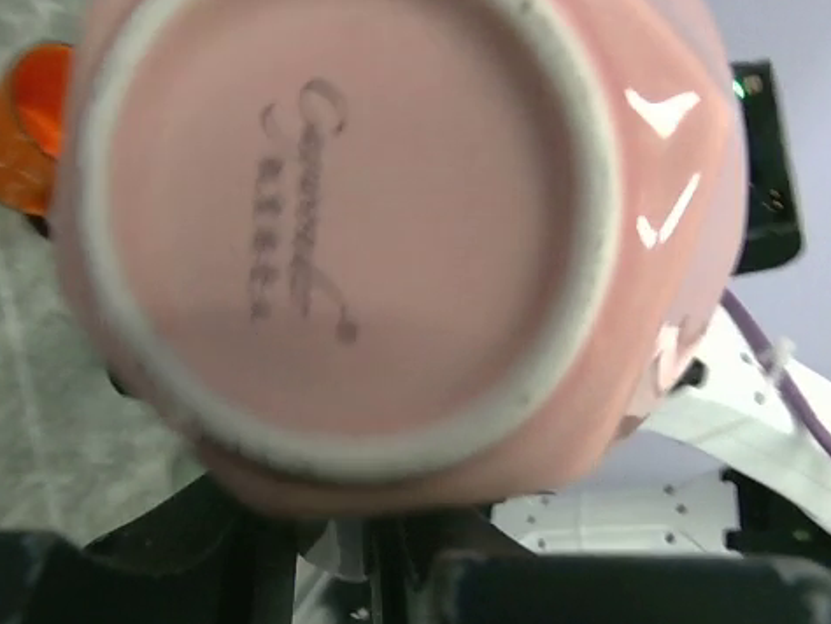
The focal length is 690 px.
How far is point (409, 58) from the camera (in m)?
0.08
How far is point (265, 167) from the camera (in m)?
0.08
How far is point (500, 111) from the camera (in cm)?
7.5
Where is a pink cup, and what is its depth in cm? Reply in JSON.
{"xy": [398, 211], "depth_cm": 7.7}
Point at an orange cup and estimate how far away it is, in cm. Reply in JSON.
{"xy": [13, 137], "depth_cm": 41.0}
